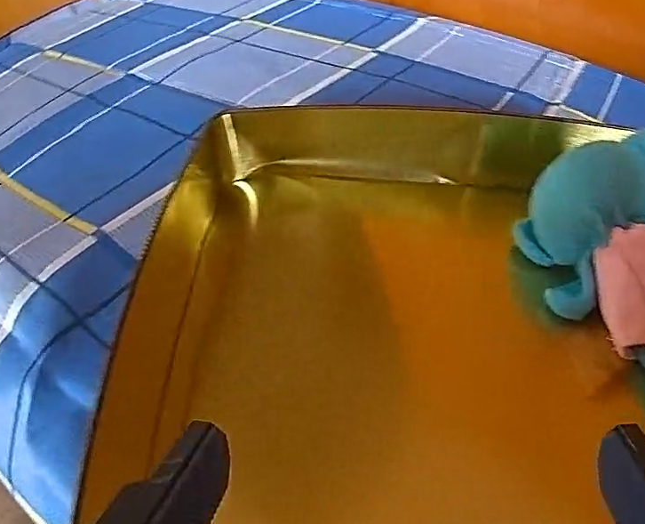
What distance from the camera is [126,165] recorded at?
35.7 centimetres

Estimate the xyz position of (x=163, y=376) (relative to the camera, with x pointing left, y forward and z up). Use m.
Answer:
(0.071, 0.230, -0.049)

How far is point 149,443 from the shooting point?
0.678 ft

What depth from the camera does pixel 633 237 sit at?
229 mm

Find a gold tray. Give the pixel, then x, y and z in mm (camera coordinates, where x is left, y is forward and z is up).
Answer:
[346, 368], at (-10, 238, -47)

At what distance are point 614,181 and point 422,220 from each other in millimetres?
110

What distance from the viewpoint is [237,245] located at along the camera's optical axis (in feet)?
0.975

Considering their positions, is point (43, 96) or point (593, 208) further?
point (43, 96)

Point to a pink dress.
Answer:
[631,269]

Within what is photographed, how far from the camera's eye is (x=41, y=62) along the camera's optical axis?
0.508 m

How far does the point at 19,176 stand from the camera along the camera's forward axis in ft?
1.161

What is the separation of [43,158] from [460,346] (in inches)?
12.78

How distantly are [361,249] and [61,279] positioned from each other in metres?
0.165

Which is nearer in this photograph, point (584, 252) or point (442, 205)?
point (584, 252)

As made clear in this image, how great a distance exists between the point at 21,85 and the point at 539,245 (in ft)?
1.631

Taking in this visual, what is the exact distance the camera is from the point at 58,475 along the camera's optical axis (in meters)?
0.211

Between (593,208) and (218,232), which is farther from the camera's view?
(218,232)

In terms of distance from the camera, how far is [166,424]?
0.219 m

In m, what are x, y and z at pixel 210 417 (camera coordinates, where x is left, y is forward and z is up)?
(0.049, 0.222, -0.065)
